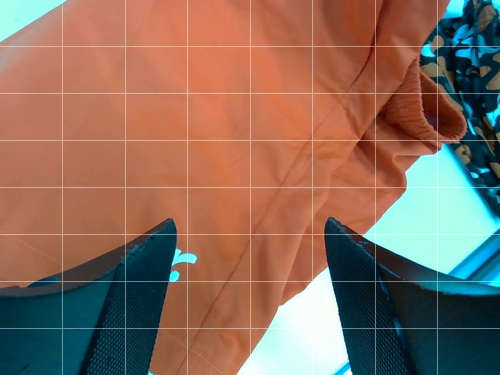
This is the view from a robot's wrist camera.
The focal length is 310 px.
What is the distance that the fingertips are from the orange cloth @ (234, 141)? approximately 101 mm
